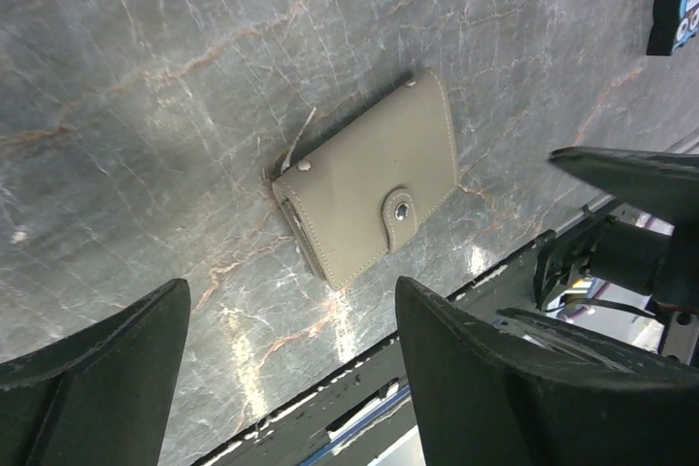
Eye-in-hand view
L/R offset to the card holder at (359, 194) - Right by 3 centimeters.
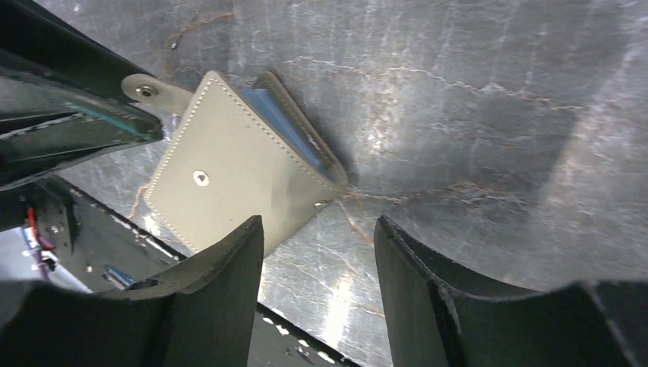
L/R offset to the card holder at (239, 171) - Left by 4 centimeters.
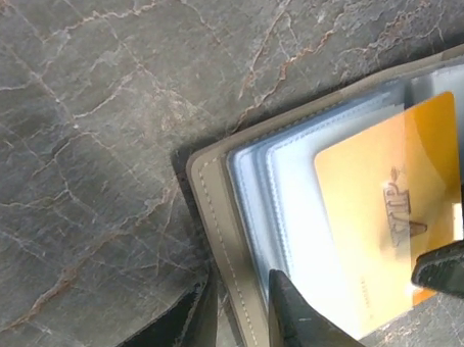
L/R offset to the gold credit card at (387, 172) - Right by 5 centimeters.
